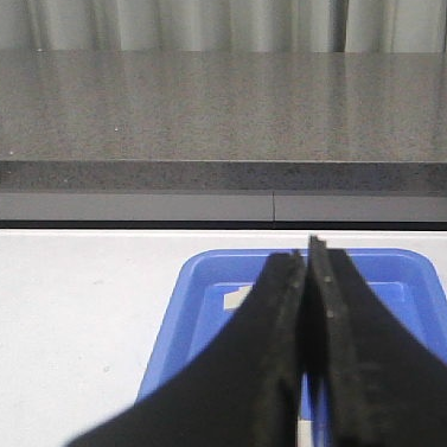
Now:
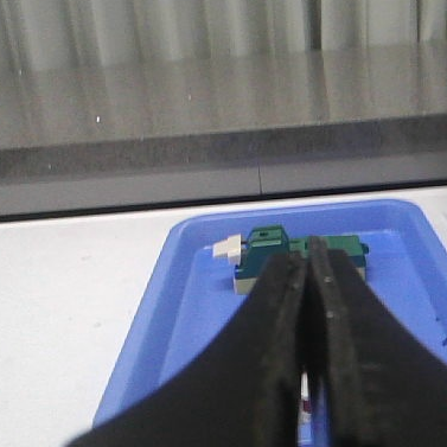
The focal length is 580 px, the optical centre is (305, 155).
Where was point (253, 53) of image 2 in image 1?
[274, 48]
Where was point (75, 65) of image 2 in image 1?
[94, 44]
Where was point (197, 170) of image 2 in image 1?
[212, 194]
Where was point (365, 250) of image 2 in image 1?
hidden
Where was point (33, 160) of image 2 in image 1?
[51, 172]
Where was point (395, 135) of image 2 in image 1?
[413, 178]
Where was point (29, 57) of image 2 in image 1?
[49, 33]
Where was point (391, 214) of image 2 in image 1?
[403, 266]
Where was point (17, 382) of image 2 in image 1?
[26, 432]
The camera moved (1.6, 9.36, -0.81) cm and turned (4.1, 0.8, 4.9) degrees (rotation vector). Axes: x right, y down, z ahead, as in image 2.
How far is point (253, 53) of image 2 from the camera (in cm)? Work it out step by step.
Match in image 1: (274, 48)
Lens distortion: small
With the camera's turn undone = (274, 48) rotated by (-4.1, -0.8, -4.9) degrees = (259, 94)
Shift in y = 94 - 53 = 41 px
Pixels from centre = 94 - 155 = -61 px
Depth = (focal length × move down - pixels from centre × move ahead) / shift = (580 × 9.36 - (-61) × (-0.81)) / 41 = (5428.8 - 49.41) / 41 = 5379.39 / 41 = 131.2 cm
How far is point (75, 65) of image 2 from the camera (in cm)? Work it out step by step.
Match in image 1: (94, 44)
Lens distortion: small
With the camera's turn undone = (94, 44) rotated by (-4.1, -0.8, -4.9) degrees = (80, 105)
Shift in y = 105 - 65 = 40 px
Pixels from centre = 105 - 155 = -50 px
Depth = (focal length × move down - pixels from centre × move ahead) / shift = (580 × 9.36 - (-50) × (-0.81)) / 40 = (5428.8 - 40.5) / 40 = 5388.3 / 40 = 134.7 cm
